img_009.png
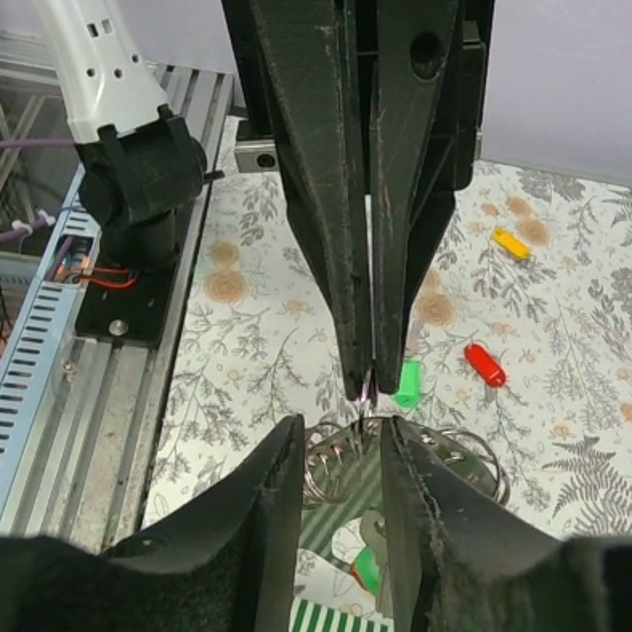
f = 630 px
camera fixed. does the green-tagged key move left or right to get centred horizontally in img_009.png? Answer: left
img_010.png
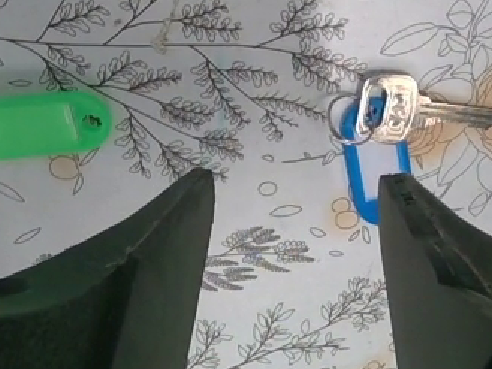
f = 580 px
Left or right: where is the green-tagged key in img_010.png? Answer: left
